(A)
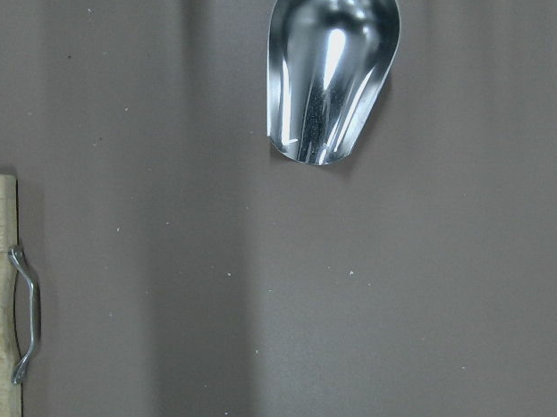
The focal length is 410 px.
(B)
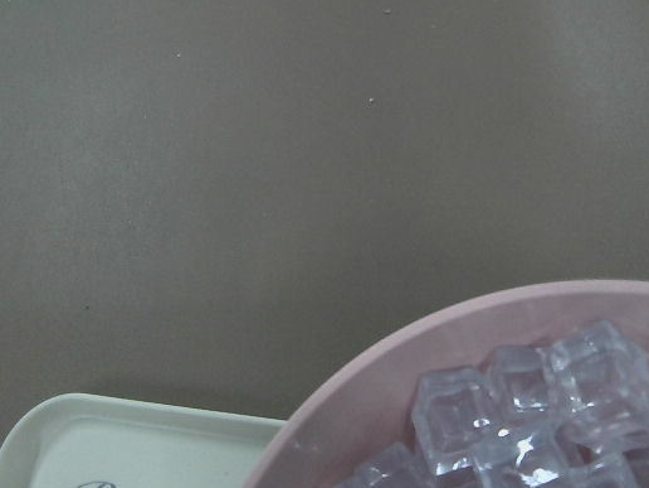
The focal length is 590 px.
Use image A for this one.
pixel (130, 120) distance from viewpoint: 36 cm
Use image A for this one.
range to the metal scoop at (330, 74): 32 cm
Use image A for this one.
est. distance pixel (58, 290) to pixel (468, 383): 36 cm
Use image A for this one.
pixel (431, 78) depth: 34 cm
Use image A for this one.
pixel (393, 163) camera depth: 34 cm
